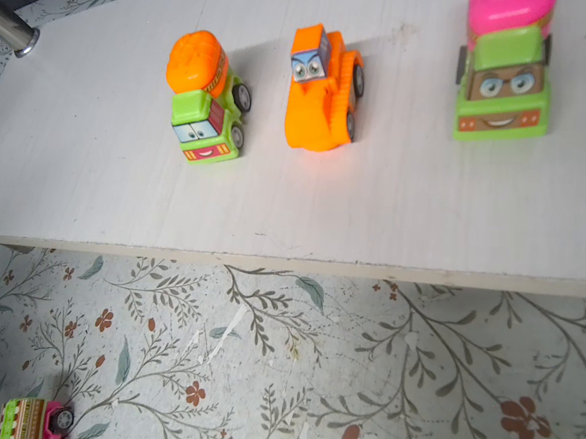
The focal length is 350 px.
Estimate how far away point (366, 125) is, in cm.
15.5
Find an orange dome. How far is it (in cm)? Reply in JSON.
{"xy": [198, 60], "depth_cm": 15.6}
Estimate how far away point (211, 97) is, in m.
0.159
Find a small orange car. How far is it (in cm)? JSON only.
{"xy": [328, 69], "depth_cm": 14.0}
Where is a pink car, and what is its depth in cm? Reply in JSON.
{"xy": [34, 424], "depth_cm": 22.7}
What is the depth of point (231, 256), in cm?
16.2
